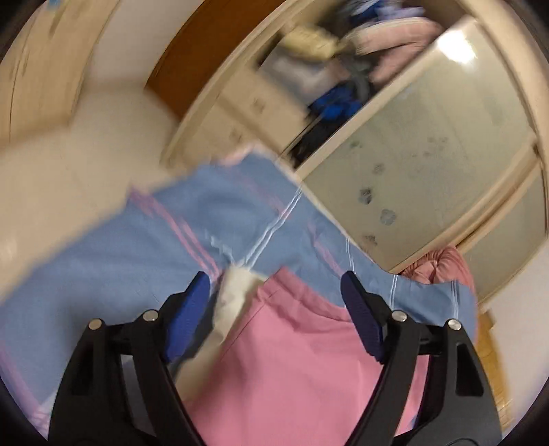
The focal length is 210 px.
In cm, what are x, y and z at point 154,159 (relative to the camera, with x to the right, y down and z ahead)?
(-70.5, -35.0, 106.6)

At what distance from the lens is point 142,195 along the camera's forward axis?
301 mm

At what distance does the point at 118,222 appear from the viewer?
0.770 feet

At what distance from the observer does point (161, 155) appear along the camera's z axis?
44.25 inches

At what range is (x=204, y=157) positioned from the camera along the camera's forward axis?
108.7 centimetres

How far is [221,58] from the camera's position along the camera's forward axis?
1140mm

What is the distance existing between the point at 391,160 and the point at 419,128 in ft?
0.712

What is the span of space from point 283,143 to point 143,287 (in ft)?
2.936

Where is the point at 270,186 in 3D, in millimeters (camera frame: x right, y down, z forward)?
(-12, -95, 616)

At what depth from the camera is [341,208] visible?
99.3cm

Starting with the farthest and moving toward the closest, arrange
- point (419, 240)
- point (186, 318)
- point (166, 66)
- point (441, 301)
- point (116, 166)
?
point (166, 66), point (419, 240), point (116, 166), point (441, 301), point (186, 318)

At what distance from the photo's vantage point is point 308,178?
959mm

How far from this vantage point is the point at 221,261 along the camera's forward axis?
311mm

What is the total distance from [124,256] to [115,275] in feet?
0.099

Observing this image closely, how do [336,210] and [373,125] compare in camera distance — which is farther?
[336,210]

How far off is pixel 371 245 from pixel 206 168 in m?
0.933

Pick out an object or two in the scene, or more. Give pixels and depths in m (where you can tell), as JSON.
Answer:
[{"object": "pink garment", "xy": [292, 343]}, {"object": "blue sheet", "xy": [154, 240], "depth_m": 0.255}, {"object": "frosted sliding door", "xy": [412, 154], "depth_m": 0.788}]

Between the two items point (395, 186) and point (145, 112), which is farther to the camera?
point (145, 112)
